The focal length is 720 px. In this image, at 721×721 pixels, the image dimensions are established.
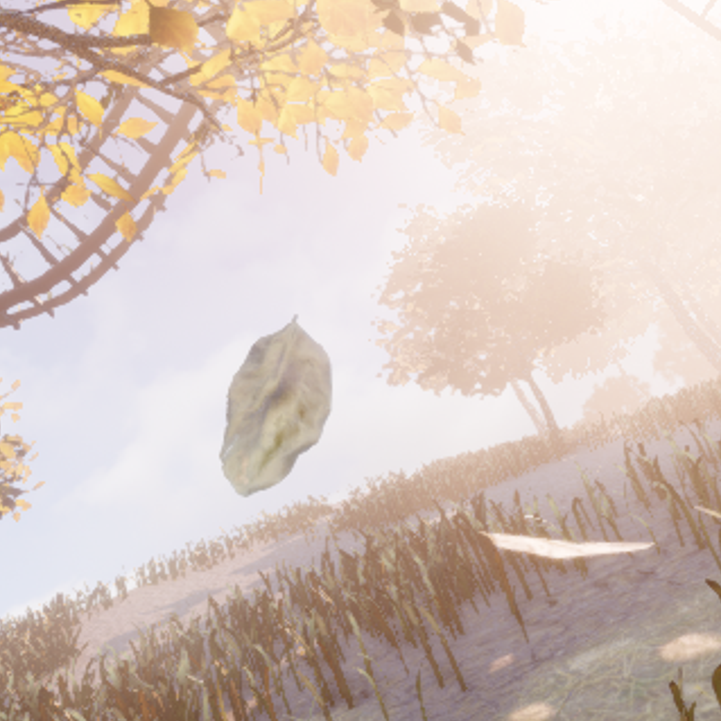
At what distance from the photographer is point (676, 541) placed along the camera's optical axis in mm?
9746

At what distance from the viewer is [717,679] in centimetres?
435

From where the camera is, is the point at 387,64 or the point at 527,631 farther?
the point at 527,631

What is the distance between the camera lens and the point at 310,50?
534 centimetres

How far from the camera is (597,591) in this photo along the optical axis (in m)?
9.21

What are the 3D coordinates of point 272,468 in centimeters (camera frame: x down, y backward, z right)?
(20, -145, -17)

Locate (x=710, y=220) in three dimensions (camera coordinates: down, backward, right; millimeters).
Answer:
(-9723, -46980, 23845)

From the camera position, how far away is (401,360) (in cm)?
4842

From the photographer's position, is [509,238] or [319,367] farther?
[509,238]

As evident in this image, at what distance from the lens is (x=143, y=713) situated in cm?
933

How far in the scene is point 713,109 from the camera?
37.1m

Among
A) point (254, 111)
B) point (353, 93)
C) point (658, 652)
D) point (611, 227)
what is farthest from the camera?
point (611, 227)

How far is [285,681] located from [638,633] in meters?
5.93

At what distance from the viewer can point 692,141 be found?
37.8 meters

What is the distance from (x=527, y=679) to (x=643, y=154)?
35.3 metres

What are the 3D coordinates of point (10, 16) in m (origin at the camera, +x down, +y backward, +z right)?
(-1.92, -3.90, -1.93)

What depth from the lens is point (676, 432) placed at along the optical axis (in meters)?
21.7

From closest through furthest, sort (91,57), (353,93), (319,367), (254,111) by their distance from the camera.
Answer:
(319,367)
(91,57)
(254,111)
(353,93)

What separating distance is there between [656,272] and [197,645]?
3560cm

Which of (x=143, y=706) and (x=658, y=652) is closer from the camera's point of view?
(x=658, y=652)

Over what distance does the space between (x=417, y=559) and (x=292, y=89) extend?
824 centimetres

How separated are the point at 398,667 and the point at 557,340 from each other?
29255 mm

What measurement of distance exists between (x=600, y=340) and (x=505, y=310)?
46.0 m
